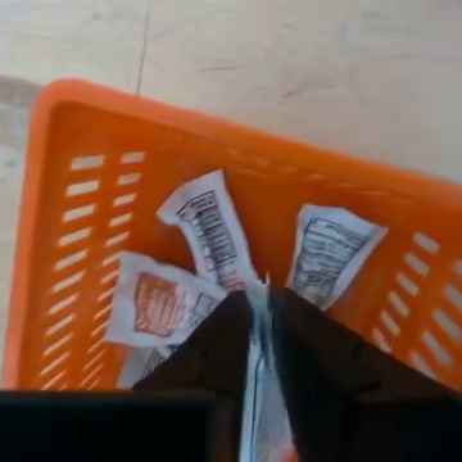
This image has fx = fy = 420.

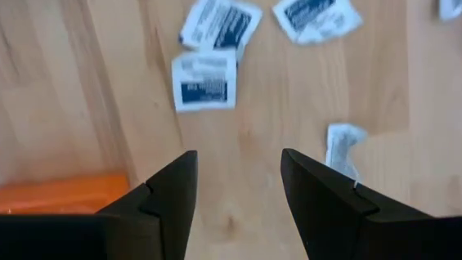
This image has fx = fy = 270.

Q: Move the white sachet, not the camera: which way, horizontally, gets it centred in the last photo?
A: Left.
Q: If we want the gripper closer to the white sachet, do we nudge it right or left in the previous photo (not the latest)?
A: Right.
